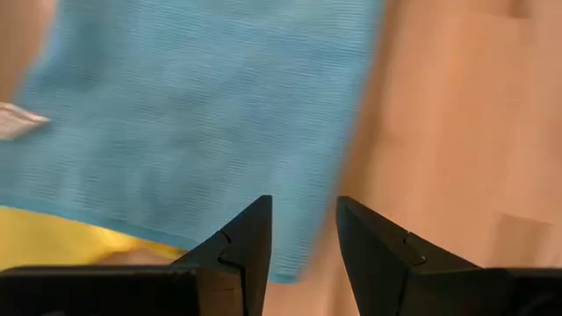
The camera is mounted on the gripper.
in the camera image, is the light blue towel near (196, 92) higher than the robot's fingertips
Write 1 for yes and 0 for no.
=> 1
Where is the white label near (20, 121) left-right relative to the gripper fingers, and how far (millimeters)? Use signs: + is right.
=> -182
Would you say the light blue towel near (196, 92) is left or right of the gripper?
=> left
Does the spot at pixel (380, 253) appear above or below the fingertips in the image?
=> below
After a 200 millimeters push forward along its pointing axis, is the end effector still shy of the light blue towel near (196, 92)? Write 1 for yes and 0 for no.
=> 0
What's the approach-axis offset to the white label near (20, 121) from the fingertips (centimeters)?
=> 8.4
